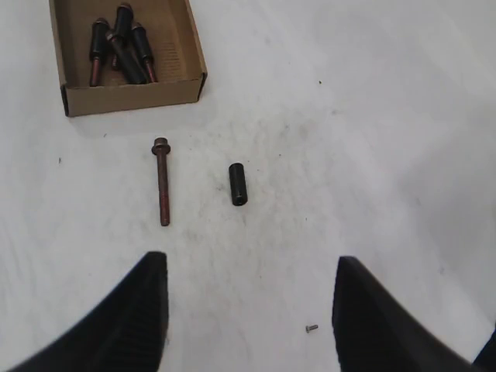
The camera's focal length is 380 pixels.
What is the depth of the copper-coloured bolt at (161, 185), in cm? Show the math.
Physical span ~ 7.8 cm
Opposite edges: (161, 137), (161, 225)
Span in the image = 225 - 137 = 88 px
Depth = focal length * physical span / span in the image = 380 * 7.8 / 88 = 33.7 cm
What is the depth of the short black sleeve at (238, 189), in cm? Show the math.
Physical span ~ 3.9 cm
Opposite edges: (235, 163), (240, 205)
Span in the image = sqrt((240 - 235)**2 + (205 - 163)**2) = 42 px
Depth = focal length * physical span / span in the image = 380 * 3.9 / 42 = 35.3 cm
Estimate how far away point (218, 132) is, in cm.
38.8
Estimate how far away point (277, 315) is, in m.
0.336
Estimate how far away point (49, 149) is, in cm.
33.5
